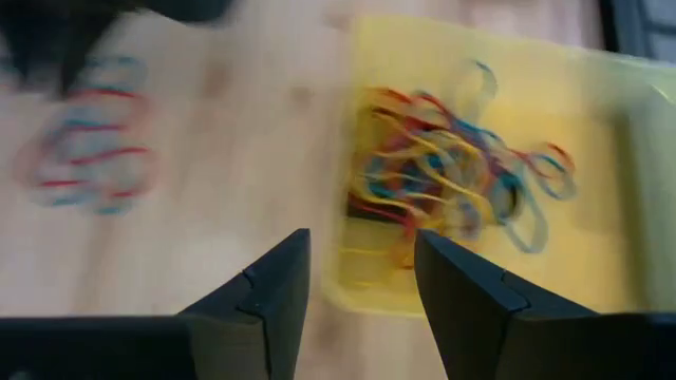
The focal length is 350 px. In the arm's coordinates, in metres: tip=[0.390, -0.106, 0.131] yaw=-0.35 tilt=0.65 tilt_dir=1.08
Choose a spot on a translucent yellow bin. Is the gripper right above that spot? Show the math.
Translucent yellow bin: at (581, 99)
Where the gripper would land: (330, 270)
Offset right in the image ≈ 0.205 m
Offset up in the image ≈ 0.135 m
Image right, in the arm's axes = (cos(yaw), sin(yaw)) = (cos(-0.35), sin(-0.35)) = (0.939, -0.343)
Image up, in the arm's axes = (-sin(yaw), cos(yaw)) = (0.343, 0.939)
Move = offset right × image right + offset up × image up = 0.205 × (0.939, -0.343) + 0.135 × (0.343, 0.939) = (0.239, 0.056) m
Target = tip + move = (0.390, -0.106) + (0.239, 0.056) = (0.629, -0.050) m
Distance to move = √(0.239² + 0.056²) = 0.245 m
Lined up (within 0.02 m)? 0.245 ≥ 0.02, so no
